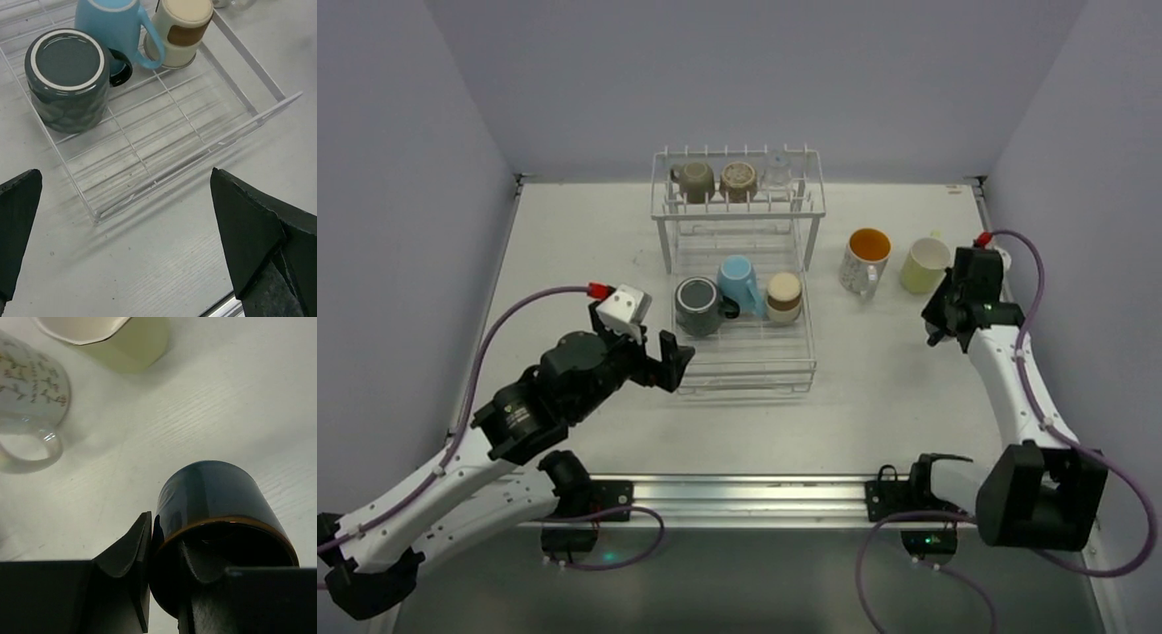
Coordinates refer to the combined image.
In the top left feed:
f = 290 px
If we only count the gripper's forward direction, how far is the light blue cup seen at 116,8 from the fingertips? Answer in mm. Roughly is fine. Just the number.
Answer: 214
What's the left-right separation from the fingertips to the tan cup seen at 183,14? Answer in mm. Roughly is fine. Just the number. Count right as positive.
Answer: +60
tcp to the dark green cup seen at 66,79 along the approach axis, how far
Answer in mm. Roughly is fine. Just the number.
Answer: 146
how much to nudge the hand left or right for the dark green cup seen at 66,79
Answer in mm. Roughly is fine. Just the number. Use signs: + is right.
Answer: -59
am I lined up on the light blue cup seen at 116,8 to within 30 mm
Answer: yep
Estimate how much forward motion is left before the fingertips come level with the tan cup seen at 183,14. Answer in mm. Roughly is fine. Just the number.
Answer: 247
